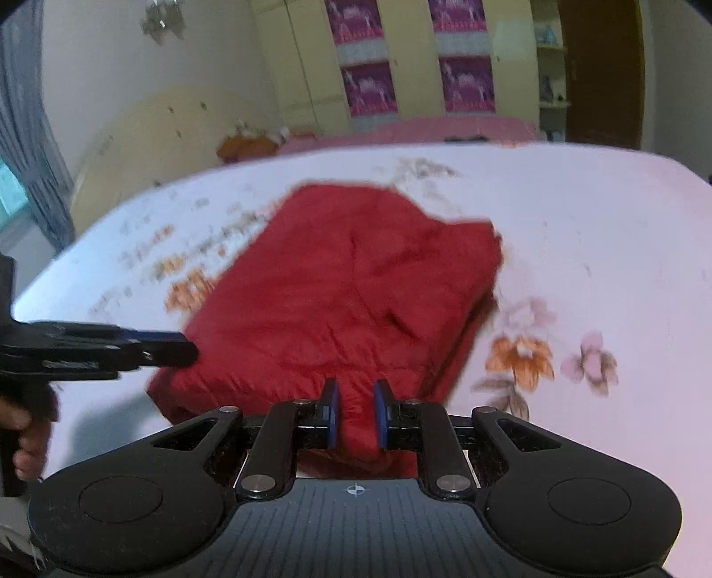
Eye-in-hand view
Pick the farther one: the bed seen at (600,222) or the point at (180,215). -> The point at (180,215)
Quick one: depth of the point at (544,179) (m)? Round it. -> 0.49 metres
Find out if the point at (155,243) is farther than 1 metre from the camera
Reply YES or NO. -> NO
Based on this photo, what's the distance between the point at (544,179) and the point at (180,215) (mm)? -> 763 millimetres
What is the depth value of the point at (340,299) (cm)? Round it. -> 20 centimetres
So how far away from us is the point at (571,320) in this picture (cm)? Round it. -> 27 centimetres
